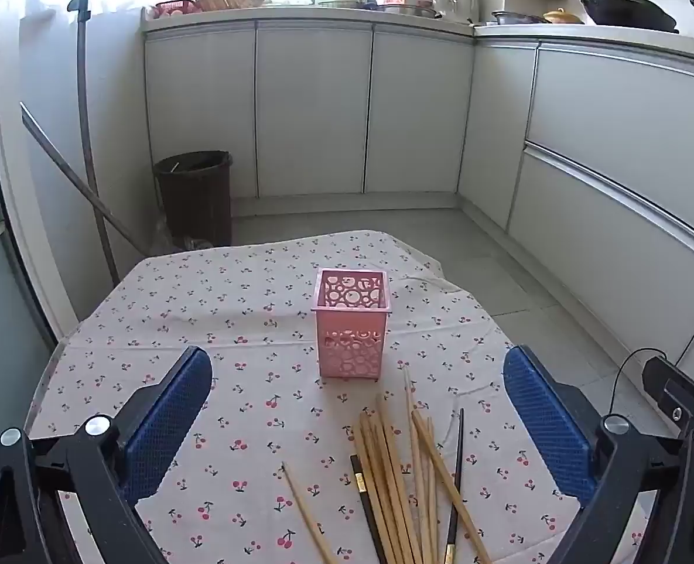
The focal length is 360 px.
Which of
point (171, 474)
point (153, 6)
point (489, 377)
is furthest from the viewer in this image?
point (153, 6)

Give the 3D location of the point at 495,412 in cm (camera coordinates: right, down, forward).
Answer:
(16.3, 14.8, 36.2)

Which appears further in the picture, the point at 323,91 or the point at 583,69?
the point at 323,91

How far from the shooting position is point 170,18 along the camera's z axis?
0.862 m

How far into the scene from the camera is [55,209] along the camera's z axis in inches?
21.73

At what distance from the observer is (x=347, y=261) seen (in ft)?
1.994

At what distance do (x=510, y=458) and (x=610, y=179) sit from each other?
71.1 centimetres

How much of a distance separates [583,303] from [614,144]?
1.376 feet

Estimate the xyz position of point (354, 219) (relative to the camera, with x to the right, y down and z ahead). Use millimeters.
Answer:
(27, -239, 1381)

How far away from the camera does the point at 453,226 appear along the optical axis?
1.376m

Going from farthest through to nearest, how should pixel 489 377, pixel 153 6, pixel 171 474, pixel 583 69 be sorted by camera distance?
pixel 153 6, pixel 583 69, pixel 489 377, pixel 171 474

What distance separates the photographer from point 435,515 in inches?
10.24

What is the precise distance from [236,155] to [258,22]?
1.600ft

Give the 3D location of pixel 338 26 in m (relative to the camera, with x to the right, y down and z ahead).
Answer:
(-0.036, -0.866, 1.007)

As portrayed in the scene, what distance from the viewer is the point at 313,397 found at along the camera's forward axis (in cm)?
38.2

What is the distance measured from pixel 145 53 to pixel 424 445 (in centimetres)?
135.1

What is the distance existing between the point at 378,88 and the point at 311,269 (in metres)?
0.898

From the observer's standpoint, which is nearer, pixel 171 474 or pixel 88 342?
pixel 171 474

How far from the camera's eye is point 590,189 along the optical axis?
734 mm

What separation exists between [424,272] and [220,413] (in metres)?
0.383

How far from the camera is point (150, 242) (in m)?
1.116

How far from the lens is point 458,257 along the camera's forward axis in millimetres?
1177

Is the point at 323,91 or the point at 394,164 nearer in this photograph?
the point at 323,91
